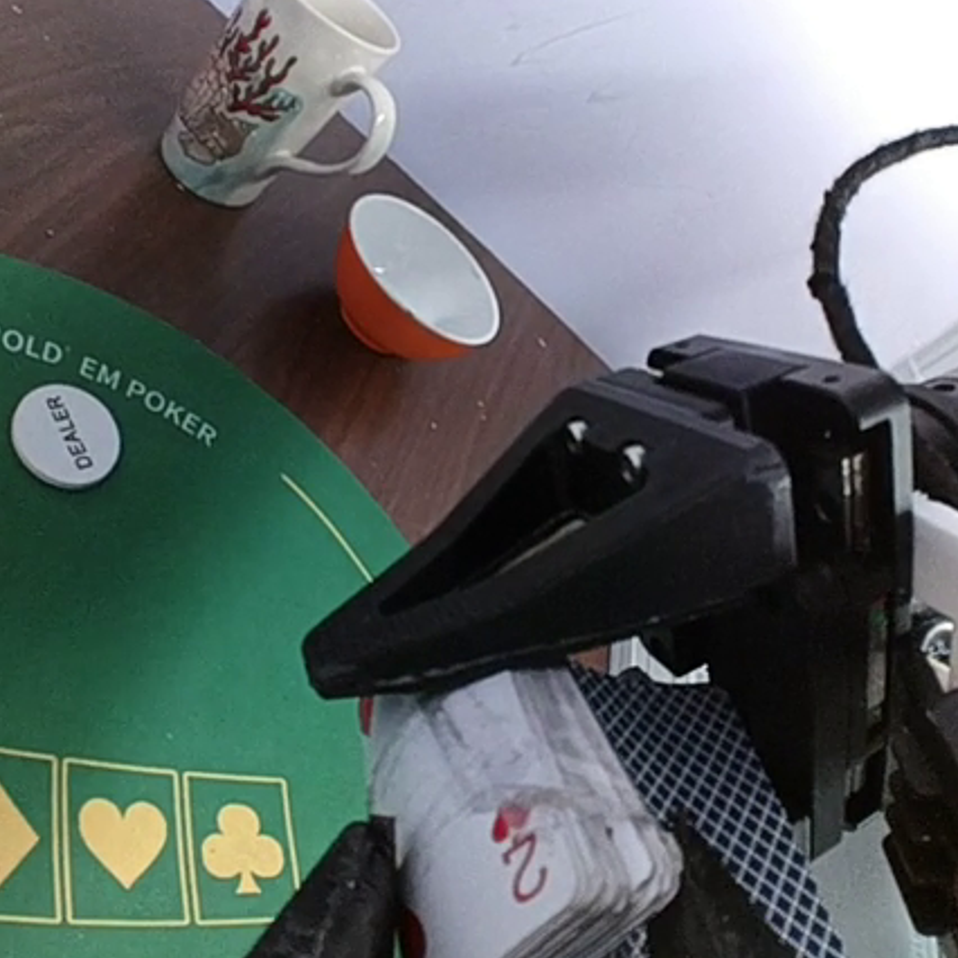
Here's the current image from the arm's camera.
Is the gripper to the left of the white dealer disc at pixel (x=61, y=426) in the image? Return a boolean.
False
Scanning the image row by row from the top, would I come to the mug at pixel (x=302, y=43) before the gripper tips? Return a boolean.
True.
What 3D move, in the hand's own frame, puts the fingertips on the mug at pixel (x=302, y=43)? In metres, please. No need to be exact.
Go 0.12 metres to the left, 0.14 metres up and 0.33 metres forward.
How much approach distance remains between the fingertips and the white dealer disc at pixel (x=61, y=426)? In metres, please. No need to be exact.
0.18 metres from the fingertips.
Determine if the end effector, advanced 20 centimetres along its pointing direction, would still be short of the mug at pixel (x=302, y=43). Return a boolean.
True
